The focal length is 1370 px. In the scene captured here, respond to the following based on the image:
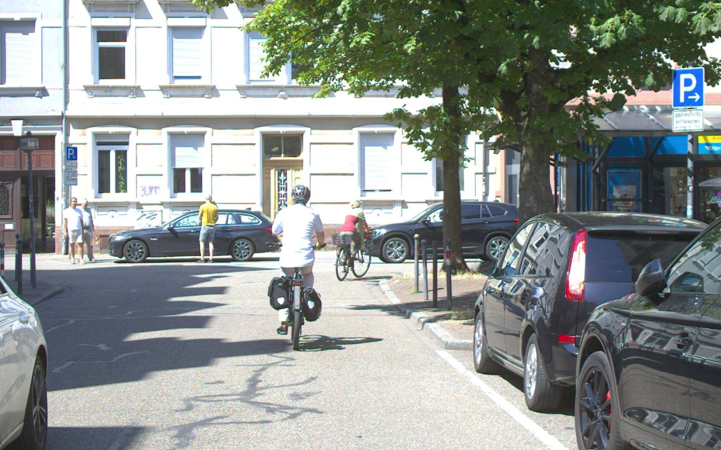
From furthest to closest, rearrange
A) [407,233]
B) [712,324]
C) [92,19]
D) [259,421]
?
[92,19], [407,233], [259,421], [712,324]

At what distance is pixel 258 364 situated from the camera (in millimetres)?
14131

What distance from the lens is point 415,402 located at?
11383mm

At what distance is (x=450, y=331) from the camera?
16.9 metres

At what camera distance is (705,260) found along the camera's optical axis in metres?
7.11

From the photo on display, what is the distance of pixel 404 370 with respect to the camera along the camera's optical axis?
1360 cm

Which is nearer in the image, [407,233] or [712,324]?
[712,324]

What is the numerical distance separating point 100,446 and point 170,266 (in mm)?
25734

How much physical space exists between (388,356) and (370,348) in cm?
75

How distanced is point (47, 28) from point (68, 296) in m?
19.9

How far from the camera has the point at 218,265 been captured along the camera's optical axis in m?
34.4

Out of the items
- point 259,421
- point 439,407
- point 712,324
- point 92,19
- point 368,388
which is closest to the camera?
point 712,324

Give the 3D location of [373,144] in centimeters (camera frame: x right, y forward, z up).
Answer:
(41, 4379, 255)

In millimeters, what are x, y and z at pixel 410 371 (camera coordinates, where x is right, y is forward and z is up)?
(495, 13593, -1435)

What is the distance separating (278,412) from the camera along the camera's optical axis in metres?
10.6

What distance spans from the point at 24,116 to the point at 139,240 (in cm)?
722

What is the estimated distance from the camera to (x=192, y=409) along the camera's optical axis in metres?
10.7

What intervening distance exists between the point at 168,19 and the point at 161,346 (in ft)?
94.5

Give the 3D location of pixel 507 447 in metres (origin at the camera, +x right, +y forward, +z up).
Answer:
(0.99, 9.27, -1.49)

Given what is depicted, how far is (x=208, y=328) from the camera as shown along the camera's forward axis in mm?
18009

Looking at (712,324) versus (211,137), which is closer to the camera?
(712,324)

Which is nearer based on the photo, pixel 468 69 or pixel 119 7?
pixel 468 69

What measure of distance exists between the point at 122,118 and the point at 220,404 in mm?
33086
